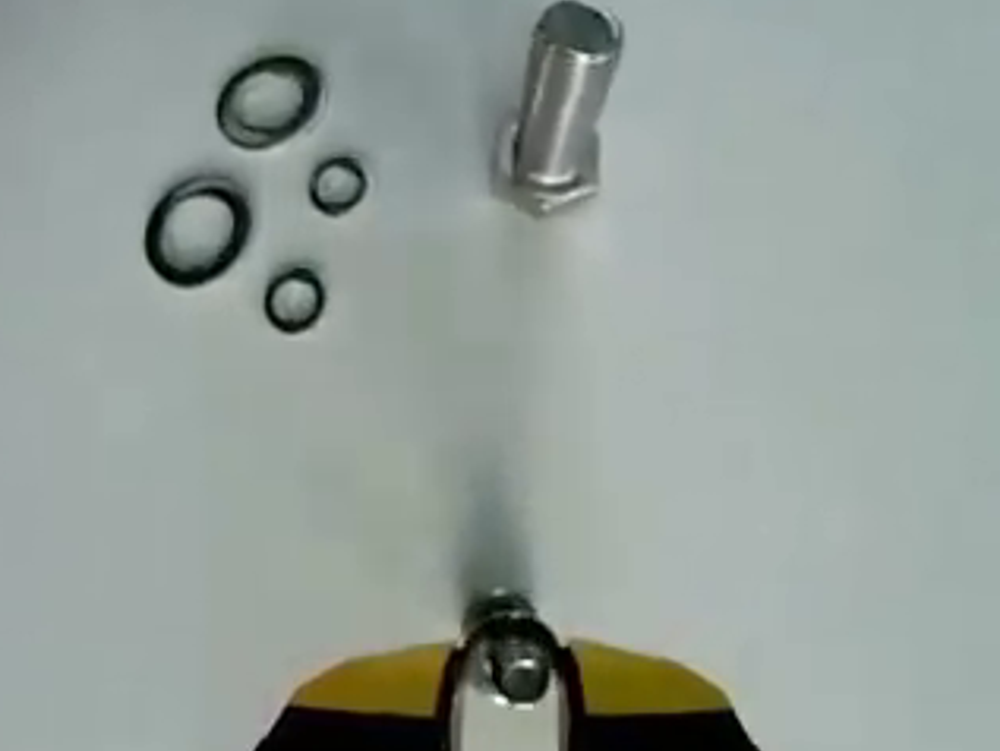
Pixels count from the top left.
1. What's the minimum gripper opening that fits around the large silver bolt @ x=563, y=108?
1.9 cm
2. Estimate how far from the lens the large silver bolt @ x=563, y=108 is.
14.5 cm
